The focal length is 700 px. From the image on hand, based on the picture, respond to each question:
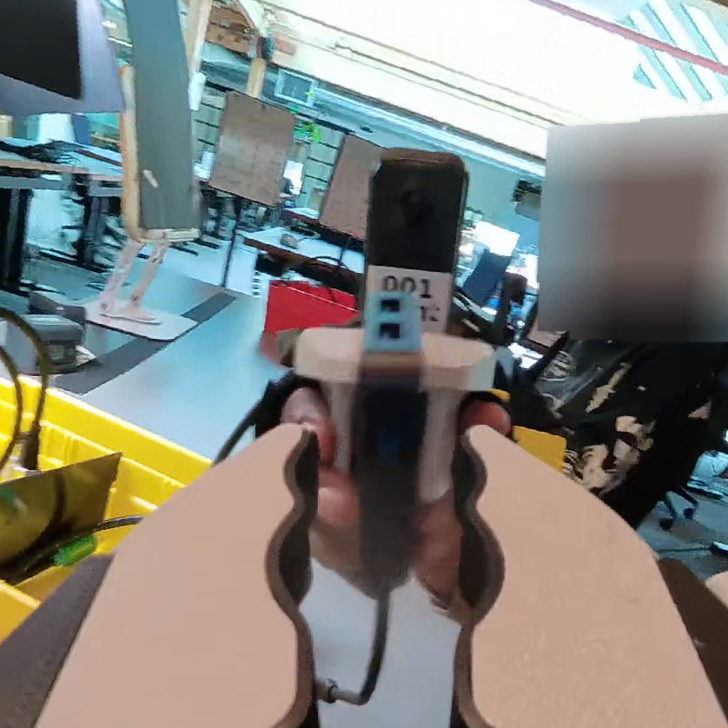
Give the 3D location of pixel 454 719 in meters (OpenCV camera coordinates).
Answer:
(0.010, 0.038, 0.069)

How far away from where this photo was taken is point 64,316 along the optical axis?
3.133ft

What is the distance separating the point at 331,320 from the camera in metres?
1.413

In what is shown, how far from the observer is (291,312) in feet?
4.554

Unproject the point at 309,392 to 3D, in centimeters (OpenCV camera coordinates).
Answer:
(-1.9, 1.4, 25.4)

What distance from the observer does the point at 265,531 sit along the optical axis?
9.6cm

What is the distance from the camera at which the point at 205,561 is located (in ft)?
0.295

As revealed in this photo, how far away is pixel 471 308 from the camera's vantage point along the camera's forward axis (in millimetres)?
1358

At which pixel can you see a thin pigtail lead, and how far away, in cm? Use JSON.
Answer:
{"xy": [380, 644], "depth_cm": 36.3}

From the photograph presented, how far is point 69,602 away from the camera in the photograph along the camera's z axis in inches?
3.26

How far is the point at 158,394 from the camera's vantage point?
35.61 inches
